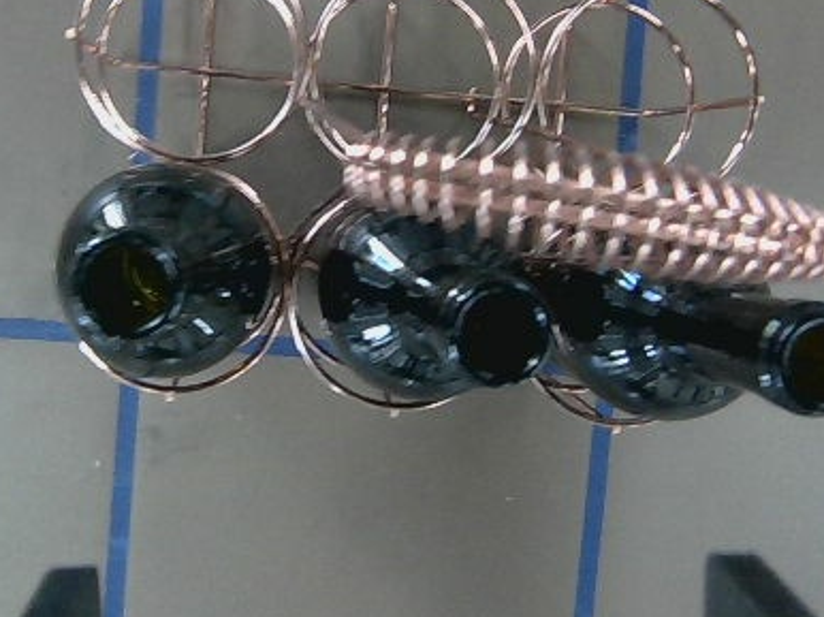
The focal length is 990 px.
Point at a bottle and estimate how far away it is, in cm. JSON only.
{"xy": [169, 257], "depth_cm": 22.8}
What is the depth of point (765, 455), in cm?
50.6
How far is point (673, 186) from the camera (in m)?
0.17
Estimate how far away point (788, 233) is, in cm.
17.2
